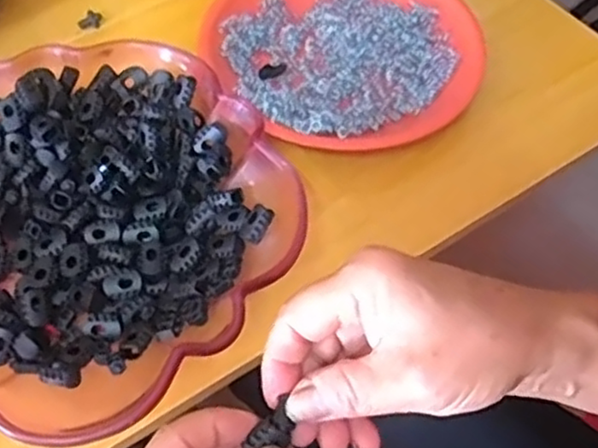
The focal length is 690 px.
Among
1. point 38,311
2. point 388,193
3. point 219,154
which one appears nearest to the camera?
point 38,311

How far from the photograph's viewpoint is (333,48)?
512 millimetres

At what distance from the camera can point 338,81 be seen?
493 mm

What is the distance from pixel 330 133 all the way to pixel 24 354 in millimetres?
236

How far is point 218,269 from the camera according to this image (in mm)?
380

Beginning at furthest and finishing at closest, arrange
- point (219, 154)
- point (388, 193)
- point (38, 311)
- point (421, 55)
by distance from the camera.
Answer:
1. point (421, 55)
2. point (388, 193)
3. point (219, 154)
4. point (38, 311)

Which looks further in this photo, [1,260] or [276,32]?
[276,32]

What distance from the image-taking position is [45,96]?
417mm

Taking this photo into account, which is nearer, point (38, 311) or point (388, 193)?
point (38, 311)

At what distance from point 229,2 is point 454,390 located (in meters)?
0.37

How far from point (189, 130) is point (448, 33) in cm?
21.0

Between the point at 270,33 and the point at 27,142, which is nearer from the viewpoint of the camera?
the point at 27,142

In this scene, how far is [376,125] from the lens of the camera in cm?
47.5

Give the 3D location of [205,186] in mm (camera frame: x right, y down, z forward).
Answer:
(-58, -22, 415)

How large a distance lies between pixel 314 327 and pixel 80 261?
0.17 meters

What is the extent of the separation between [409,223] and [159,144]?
0.17 meters

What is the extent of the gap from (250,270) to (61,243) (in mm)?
114

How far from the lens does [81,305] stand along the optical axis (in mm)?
375

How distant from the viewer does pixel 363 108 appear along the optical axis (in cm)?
48.0

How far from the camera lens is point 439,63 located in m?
0.50

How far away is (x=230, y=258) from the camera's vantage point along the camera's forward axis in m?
0.38

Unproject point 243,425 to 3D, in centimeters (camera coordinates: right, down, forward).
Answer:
(-2.4, 8.3, 28.0)

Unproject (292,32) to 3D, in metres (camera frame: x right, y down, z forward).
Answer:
(-0.007, -0.142, 0.524)
